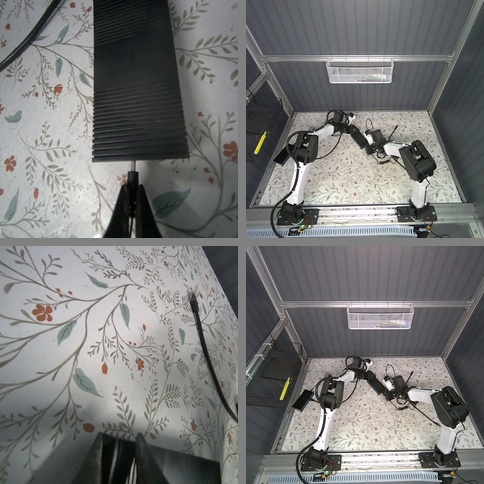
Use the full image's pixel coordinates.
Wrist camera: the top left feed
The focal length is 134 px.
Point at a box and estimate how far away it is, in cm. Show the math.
Pixel: (135, 82)
Opposite edges: (93, 81), (178, 81)
Size in pixels = 178 - 93 = 85 px
Real size ≈ 6.4 cm
Distance = focal length * real size / size in pixels = 134 * 6.4 / 85 = 10.1 cm
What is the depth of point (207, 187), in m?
0.097
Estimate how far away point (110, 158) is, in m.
0.091
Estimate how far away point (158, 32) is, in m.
0.099
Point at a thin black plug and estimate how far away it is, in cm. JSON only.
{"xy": [132, 177], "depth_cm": 8.9}
